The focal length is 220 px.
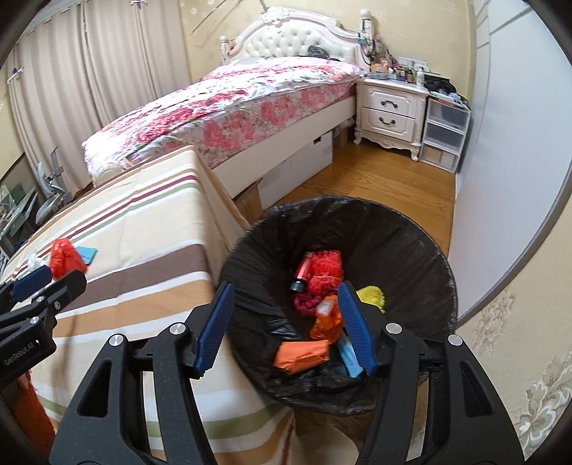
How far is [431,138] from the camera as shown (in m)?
1.254

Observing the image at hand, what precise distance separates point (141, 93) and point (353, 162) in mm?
2691

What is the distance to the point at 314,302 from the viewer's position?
27.8 cm

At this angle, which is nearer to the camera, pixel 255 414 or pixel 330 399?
pixel 255 414

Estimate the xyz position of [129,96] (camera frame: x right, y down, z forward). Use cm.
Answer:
(-194.8, -166.0, 183.0)

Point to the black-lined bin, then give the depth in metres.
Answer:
[440,258], 0.219 metres

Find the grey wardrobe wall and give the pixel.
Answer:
(508, 143)

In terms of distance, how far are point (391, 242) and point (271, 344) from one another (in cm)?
20.9

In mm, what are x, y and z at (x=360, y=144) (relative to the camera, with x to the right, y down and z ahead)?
(601, -701, 1637)

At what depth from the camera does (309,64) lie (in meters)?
1.250

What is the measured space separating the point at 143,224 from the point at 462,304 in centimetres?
70.1

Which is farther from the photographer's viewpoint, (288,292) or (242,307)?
(288,292)

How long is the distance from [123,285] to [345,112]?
1612 mm

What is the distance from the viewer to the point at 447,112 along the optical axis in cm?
105.7

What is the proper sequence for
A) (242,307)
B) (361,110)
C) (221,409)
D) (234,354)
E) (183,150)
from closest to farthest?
(221,409), (234,354), (242,307), (183,150), (361,110)

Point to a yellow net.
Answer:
(372, 295)

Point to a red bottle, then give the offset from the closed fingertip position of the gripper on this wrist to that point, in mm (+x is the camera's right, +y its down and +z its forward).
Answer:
(304,268), offset (25, 20, 193)

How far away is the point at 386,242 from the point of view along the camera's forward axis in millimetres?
295

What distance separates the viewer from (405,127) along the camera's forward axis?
1.289 metres

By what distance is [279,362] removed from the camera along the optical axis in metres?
0.200

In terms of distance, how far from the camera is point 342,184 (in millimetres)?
1286
